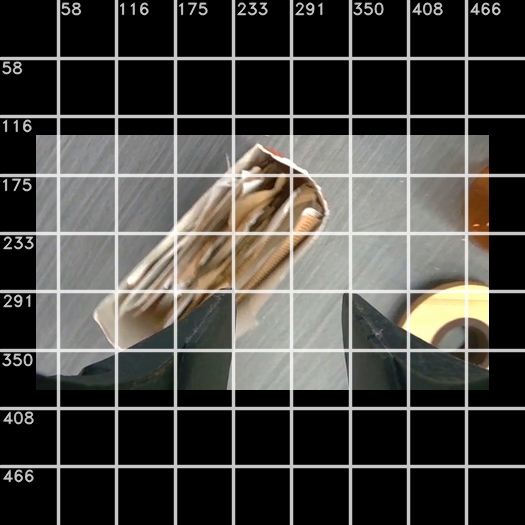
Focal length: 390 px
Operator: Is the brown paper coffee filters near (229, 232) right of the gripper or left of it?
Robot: Left.
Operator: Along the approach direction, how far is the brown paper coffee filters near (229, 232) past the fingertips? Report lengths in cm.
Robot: Approx. 4.7 cm.
